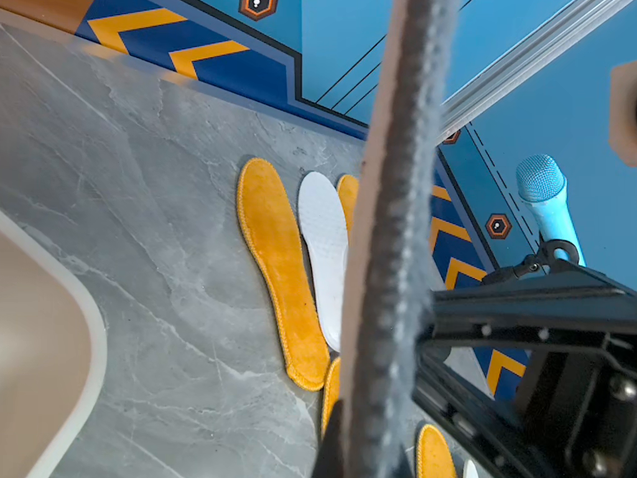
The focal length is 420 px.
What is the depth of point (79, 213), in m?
0.307
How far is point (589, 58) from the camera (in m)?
0.691
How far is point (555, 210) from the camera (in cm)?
43.7
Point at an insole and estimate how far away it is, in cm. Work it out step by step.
Pixel: (262, 202)
Edges: (248, 162), (320, 387)
Apparent size = √((320 - 248)² + (387 - 162)²) = 236 px
Physical size ≈ 23.4 cm
Distance = focal length · physical size / apparent size = 420 · 23.4 / 236 = 41.6 cm
